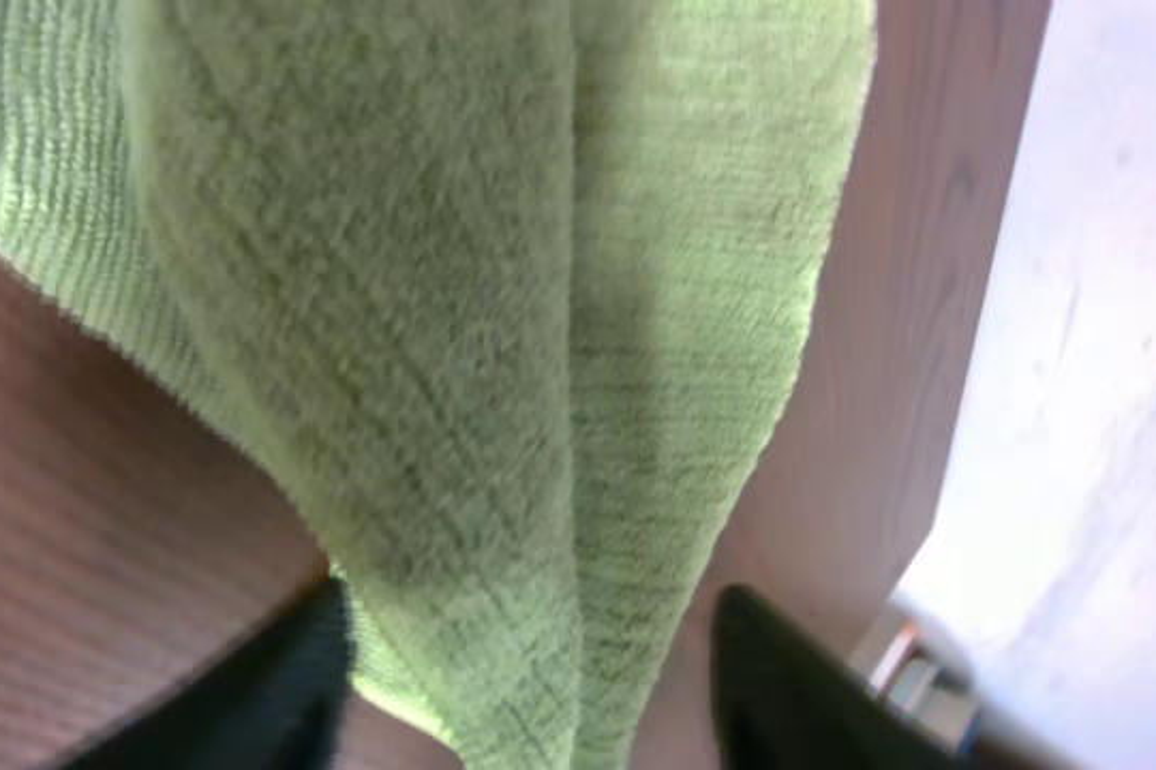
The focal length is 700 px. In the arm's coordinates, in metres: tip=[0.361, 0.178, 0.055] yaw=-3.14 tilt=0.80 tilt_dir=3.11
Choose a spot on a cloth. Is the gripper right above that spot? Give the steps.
Cloth: pixel (386, 204)
Spot straight below the gripper: (428, 561)
Gap right in the picture ~ 0.000 m
Gap up in the picture ~ 0.054 m
Picture right, in the arm's axes = (cos(yaw), sin(yaw)) = (cos(-3.14), sin(-3.14)) = (-1.000, -0.002)
Picture up, in the arm's axes = (-sin(yaw), cos(yaw)) = (0.002, -1.000)
Move = gap right * picture right + gap up * picture up = 0.000 * (-1.000, -0.002) + 0.054 * (0.002, -1.000) = (0.000, -0.054) m
New position = tip + move = (0.361, 0.178) + (0.000, -0.054) = (0.361, 0.124) m
Distance to move = sqrt(0.000**2 + (-0.054)**2) = 0.054 m
Lined up (within 0.02 m)? 0.054 >= 0.02, so no
